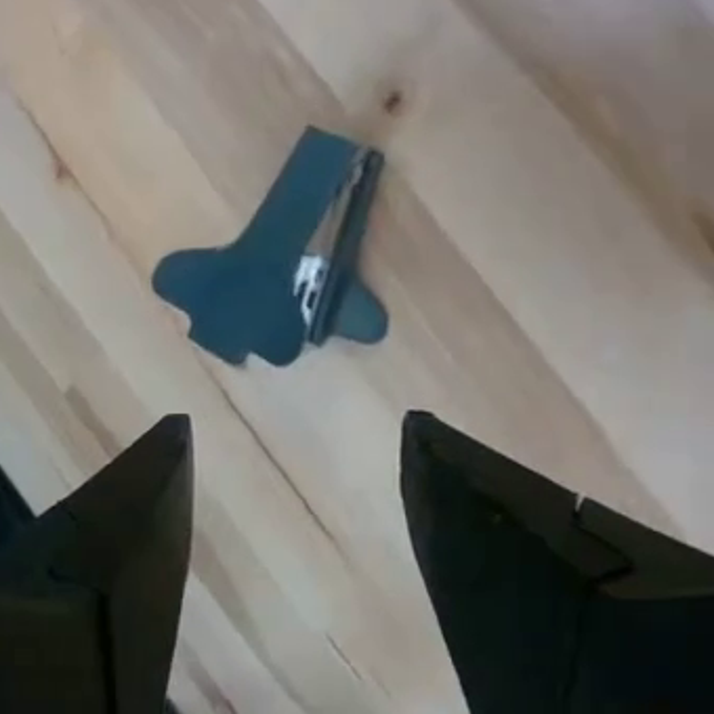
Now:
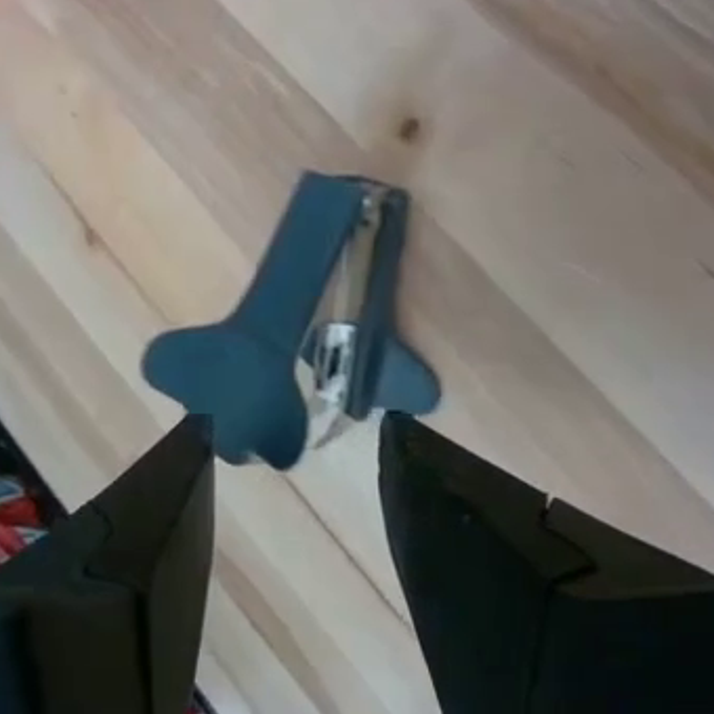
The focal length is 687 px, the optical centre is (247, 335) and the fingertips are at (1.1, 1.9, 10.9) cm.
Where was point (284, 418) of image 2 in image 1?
[281, 329]
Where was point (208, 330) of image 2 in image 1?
[216, 252]
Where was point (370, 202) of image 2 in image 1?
[356, 159]
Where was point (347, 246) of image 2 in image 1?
[337, 192]
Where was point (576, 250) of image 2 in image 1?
[516, 213]
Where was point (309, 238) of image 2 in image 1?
[310, 181]
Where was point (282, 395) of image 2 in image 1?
[281, 310]
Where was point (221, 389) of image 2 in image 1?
[226, 302]
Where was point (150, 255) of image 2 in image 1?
[122, 190]
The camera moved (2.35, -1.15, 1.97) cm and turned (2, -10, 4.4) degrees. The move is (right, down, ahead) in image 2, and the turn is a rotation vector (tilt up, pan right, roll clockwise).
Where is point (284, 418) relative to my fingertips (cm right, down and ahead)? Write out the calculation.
Match in image 1: (281, 329)
Lens distortion: small
Without the rotation = (281, 329) rotated by (-2, 10, -4.4) degrees = (404, 346)
Shift in x = 404 - 284 = 120 px
Pixels from centre = 404 - 247 = 157 px
Depth = (focal length * move right - pixels from centre * move ahead) / shift = (687 * 2.35 - 157 * 1.97) / 120 = (1614.45 - 309.29) / 120 = 1305.16 / 120 = 10.9 cm
Right of the camera = (x - centre x) * depth / focal length = (284 - 247) * 10.9 / 687 = 0.6 cm
Down from the camera = (y - centre y) * depth / focal length = (418 - 335) * 10.9 / 687 = 1.3 cm
From the fingertips = (right, down, depth) - fingertips = (0.6, 1.3, 10.9) - (1.1, 1.9, 10.9) = (-0.5, -0.6, 0.0) cm
Between the fingers? yes
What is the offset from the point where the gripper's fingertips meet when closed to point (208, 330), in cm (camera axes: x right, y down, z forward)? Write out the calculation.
Match in image 1: (216, 252)
Lens distortion: small
Without the rotation = (216, 252) rotated by (-2, 10, -4.4) degrees = (331, 274)
Shift in x = 331 - 208 = 123 px
Pixels from centre = 331 - 247 = 84 px
Depth = (focal length * move right - pixels from centre * move ahead) / shift = (687 * 2.35 - 84 * 1.97) / 123 = (1614.45 - 165.48) / 123 = 1448.97 / 123 = 11.8 cm
Right of the camera = (x - centre x) * depth / focal length = (208 - 247) * 11.8 / 687 = -0.7 cm
Down from the camera = (y - centre y) * depth / focal length = (330 - 335) * 11.8 / 687 = -0.1 cm
From the fingertips = (right, down, depth) - fingertips = (-0.7, -0.1, 11.8) - (1.1, 1.9, 10.9) = (-1.8, -2.0, 0.9) cm
Between the fingers? maybe
